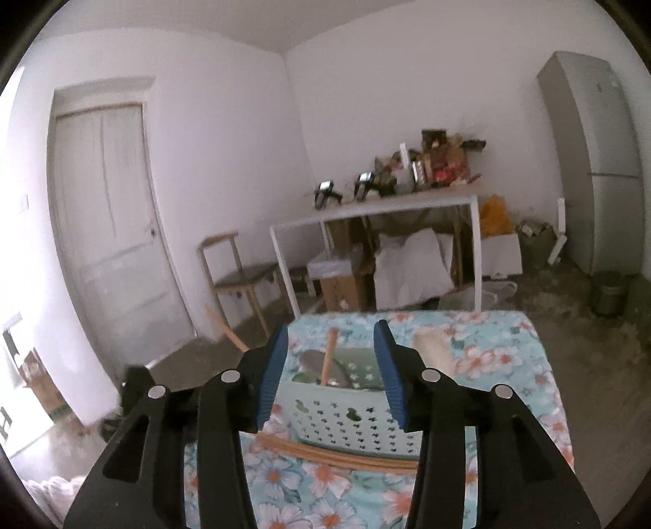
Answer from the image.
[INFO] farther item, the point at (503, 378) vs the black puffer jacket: No black puffer jacket in this image
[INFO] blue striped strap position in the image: Not in view
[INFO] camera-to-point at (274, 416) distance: 32 centimeters
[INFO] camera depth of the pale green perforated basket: 22 centimeters
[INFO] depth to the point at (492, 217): 159 centimeters
